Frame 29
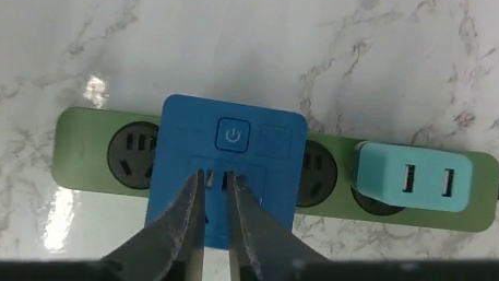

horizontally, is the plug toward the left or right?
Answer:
right
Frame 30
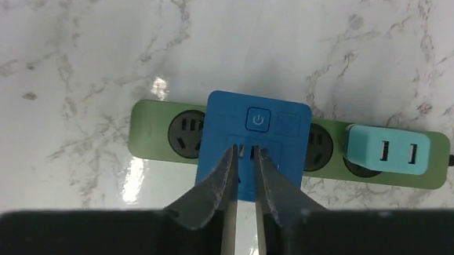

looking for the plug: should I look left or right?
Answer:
right
